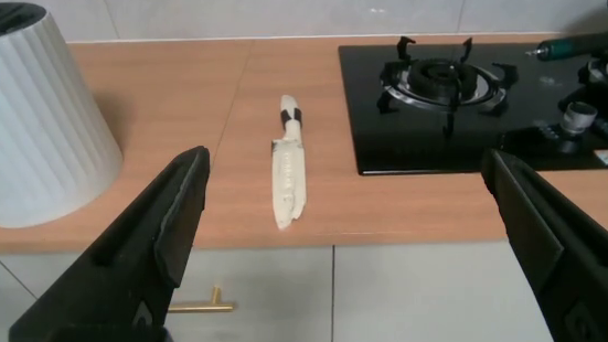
How far away does the surface at (440, 7) sit from the point where this was shot?
(a) 308.9 cm
(b) 80.5 cm
(c) 41.1 cm
(d) 157.7 cm

b

Could you work out the distance between the surface at (63, 12) and the knife at (288, 173)?
(a) 23.9 cm
(b) 73.1 cm
(c) 41.9 cm
(d) 127.8 cm

b

quick q: the surface at (29, 263) under 70 cm from the cam?
(a) No
(b) Yes

b

What's the straight distance from the surface at (522, 123) over to the surface at (29, 263)?
(a) 127.4 cm
(b) 37.4 cm
(c) 20.3 cm
(d) 69.1 cm

d

What is the depth value of the surface at (522, 123)?
(a) 28.1 cm
(b) 53.7 cm

b

How far apart, point to point, are the surface at (337, 234) and the surface at (440, 7)?
(a) 137.5 cm
(b) 583.0 cm
(c) 66.8 cm
(d) 283.1 cm

c

